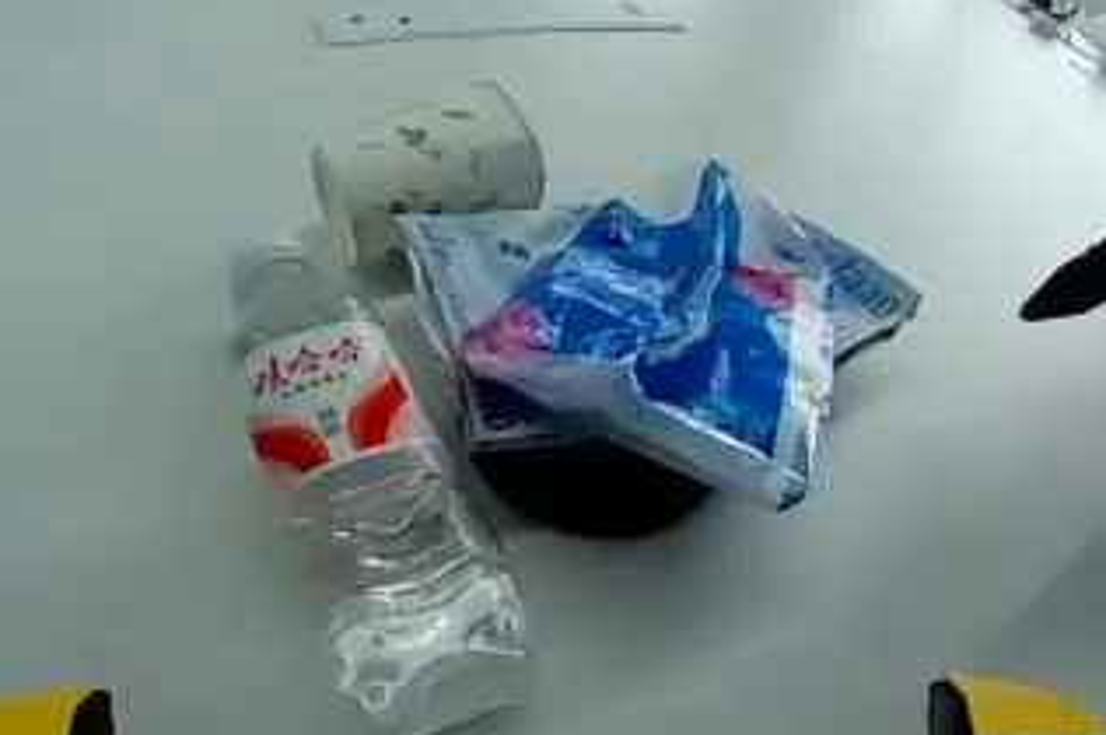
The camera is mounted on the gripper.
If a visual-servo error is the blue-and-white plastic packet at pixel (673, 334)'s pixel position minus the paper cup's, does the x part of that error point right or left?

right

An arrow in the image starts at the paper cup and ends at the blue-and-white plastic packet at pixel (673, 334). Ignoring vertical movement, which way does it point, right or left?

right

